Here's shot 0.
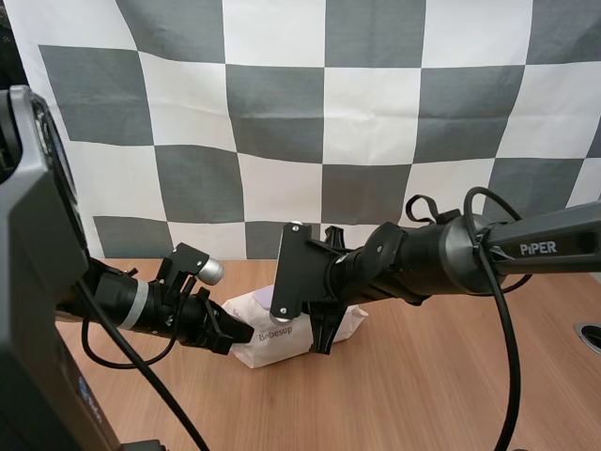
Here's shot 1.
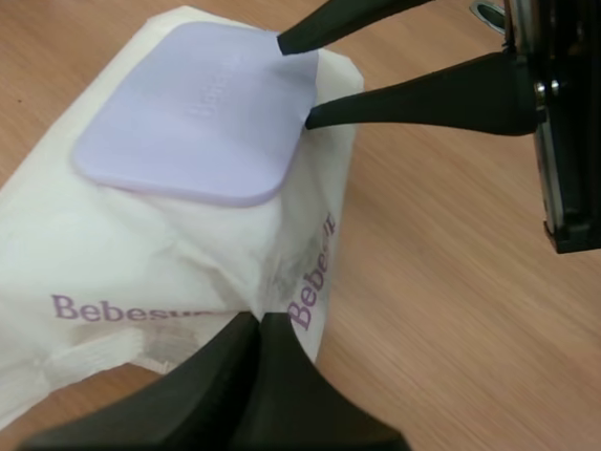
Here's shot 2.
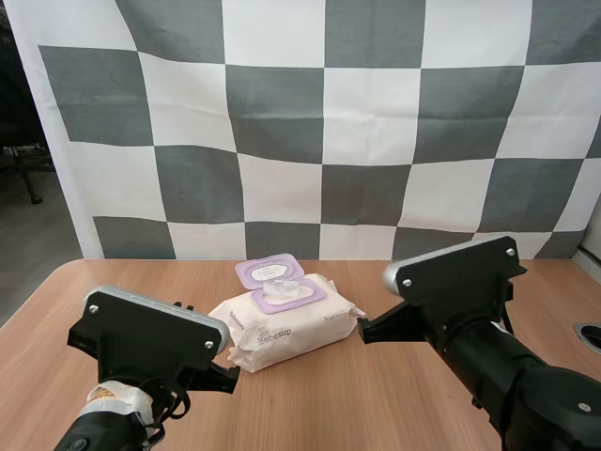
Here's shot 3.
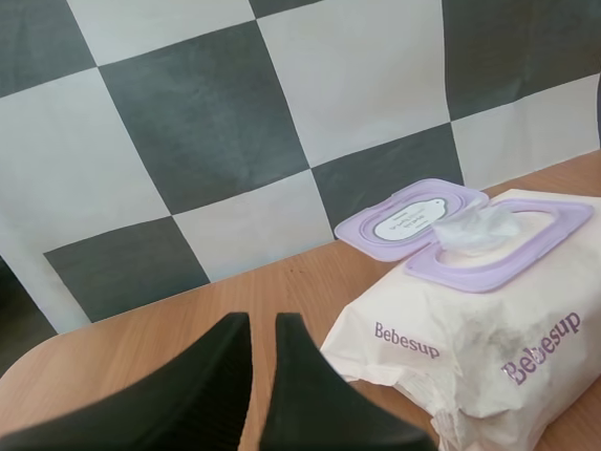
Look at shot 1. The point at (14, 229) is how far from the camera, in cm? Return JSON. {"estimate_cm": 12.5}
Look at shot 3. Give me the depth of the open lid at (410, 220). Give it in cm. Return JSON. {"estimate_cm": 30.2}
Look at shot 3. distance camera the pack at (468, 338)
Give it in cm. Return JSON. {"estimate_cm": 19.5}
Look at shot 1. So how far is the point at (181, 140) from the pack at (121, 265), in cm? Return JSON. {"estimate_cm": 4.8}
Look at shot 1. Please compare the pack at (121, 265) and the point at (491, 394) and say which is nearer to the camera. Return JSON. {"estimate": "pack at (121, 265)"}
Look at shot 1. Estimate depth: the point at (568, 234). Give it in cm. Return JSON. {"estimate_cm": 13.7}
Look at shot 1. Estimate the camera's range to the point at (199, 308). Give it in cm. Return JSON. {"estimate_cm": 12.8}
